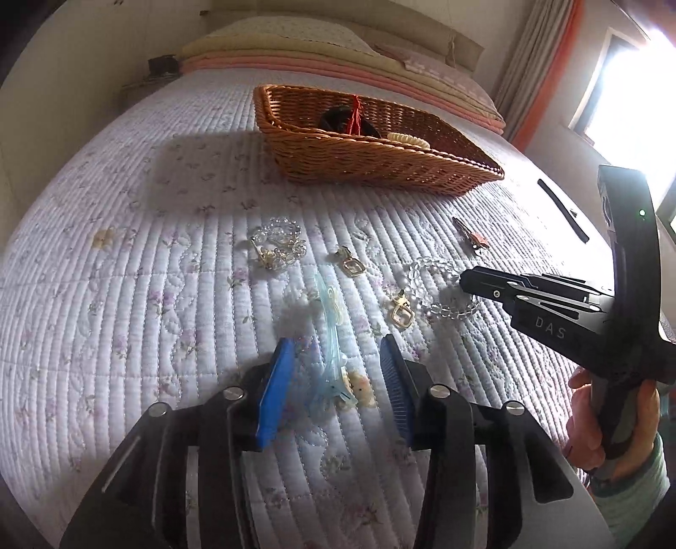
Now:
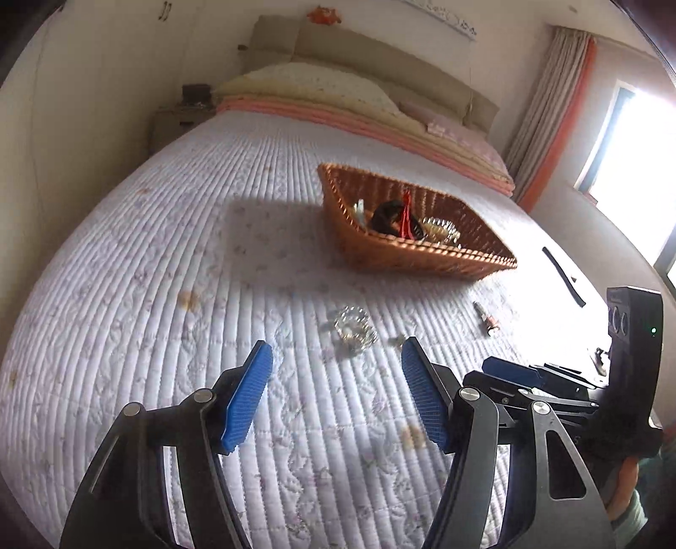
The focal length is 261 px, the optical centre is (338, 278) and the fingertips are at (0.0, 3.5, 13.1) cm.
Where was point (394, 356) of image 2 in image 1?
[332, 275]
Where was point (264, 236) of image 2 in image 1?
[193, 164]
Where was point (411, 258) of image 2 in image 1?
[361, 160]
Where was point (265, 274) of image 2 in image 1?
[183, 199]
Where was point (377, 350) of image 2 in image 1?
[308, 269]
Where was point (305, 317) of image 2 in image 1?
[218, 237]
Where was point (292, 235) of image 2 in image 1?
[226, 159]
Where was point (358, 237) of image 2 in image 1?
[288, 140]
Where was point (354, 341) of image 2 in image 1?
[274, 258]
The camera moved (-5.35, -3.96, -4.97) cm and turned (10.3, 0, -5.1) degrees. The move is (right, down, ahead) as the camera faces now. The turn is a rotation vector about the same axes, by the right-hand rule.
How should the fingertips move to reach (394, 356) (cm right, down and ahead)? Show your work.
Match in image 1: (332, 275)
Lens distortion: small
With the camera's turn undone = (332, 275) rotated by (-10.3, 0, 5.1) degrees = (330, 322)
Disparity in x = 330 − 394 = -64 px
Pixels from centre = 330 − 338 = -8 px
Depth = (focal length × move right − pixels from centre × move ahead) / disparity = (261 × (-5.35) − (-8) × (-4.97)) / (-64) = (-1396.35 − 39.76) / (-64) = -1436.11 / (-64) = 22.4 cm
Right of the camera ≈ 5.1 cm
Down from the camera ≈ 7.0 cm
From the fingertips = (right, down, depth) − fingertips = (5.1, 7.0, 22.4) − (0.0, 3.5, 13.1) = (5.1, 3.5, 9.3) cm
Would closing now pinch that exact spot? no
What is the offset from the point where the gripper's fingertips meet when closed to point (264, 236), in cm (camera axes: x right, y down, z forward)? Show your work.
Match in image 1: (193, 164)
Lens distortion: too large to triangulate
Depth ≈ 28.2 cm
Right of the camera ≈ -8.3 cm
Down from the camera ≈ -4.8 cm
From the fingertips = (right, down, depth) − fingertips = (-8.3, -4.8, 28.2) − (0.0, 3.5, 13.1) = (-8.3, -8.3, 15.1) cm
Would closing now pinch that exact spot? no
